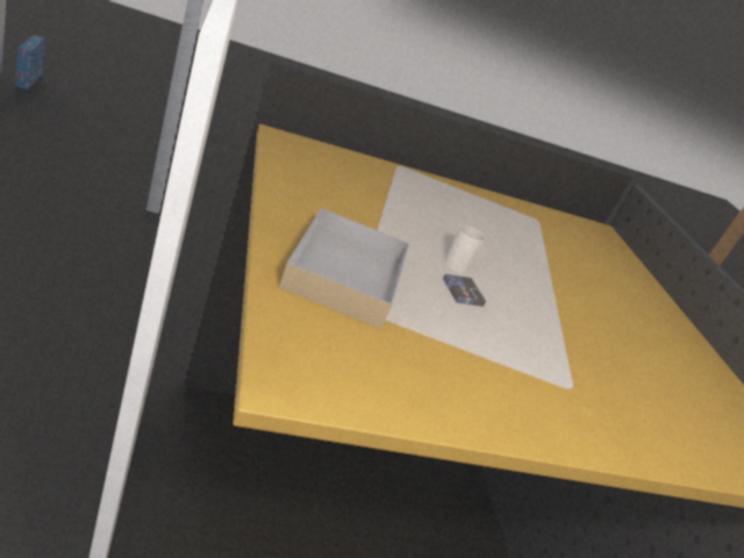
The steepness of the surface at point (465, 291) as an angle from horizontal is 0 deg.
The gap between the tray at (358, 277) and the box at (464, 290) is 0.08 m.
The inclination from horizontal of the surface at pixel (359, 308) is 90 deg.
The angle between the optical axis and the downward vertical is 60 deg.
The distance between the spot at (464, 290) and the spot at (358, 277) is 0.20 m.
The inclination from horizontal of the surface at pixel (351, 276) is 0 deg.
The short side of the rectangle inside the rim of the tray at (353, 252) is 0.17 m.
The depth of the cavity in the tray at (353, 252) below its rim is 0.04 m.
